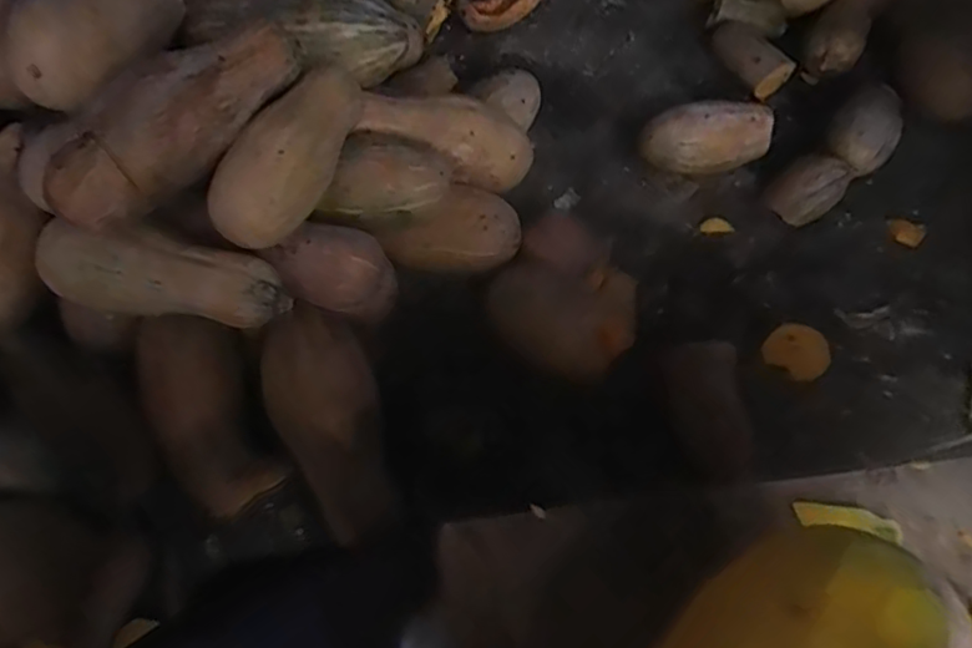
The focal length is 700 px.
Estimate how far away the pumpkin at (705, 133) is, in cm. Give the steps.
Edge pixels: (638, 139), (771, 139)
True size ≈ 21.8 cm
Size in the image = 771 − 638 = 133 px
Depth = focal length × true size ÷ size in the image = 700 × 21.8 ÷ 133 = 114.7 cm
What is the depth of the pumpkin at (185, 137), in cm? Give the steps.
Edge pixels: (68, 221), (267, 21)
True size ≈ 31.5 cm
Size in the image = √((267 − 68)² + (221 − 21)²) = 282 px
Depth = focal length × true size ÷ size in the image = 700 × 31.5 ÷ 282 = 78.2 cm
